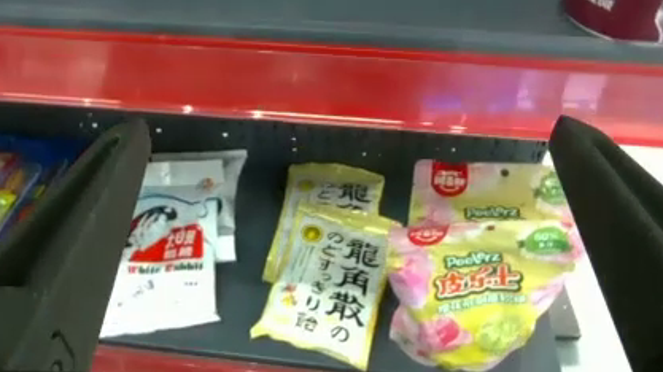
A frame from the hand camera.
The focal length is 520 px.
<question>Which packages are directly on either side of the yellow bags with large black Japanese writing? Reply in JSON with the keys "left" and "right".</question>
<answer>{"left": "white bags with a rabbit design", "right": "pink and yellow bags"}</answer>
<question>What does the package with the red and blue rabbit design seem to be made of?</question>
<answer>It seems to be made of thin, flexible plastic.</answer>
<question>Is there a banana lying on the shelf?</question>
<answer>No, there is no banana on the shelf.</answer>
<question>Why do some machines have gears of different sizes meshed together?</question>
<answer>Meshing gears of different sizes lets a machine trade speed for turning force, or the other way around.</answer>
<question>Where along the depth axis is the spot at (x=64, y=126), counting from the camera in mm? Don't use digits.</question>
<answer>Seven hundred fifty-one millimetres</answer>
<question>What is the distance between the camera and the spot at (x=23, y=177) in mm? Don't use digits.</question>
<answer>Seven hundred four millimetres</answer>
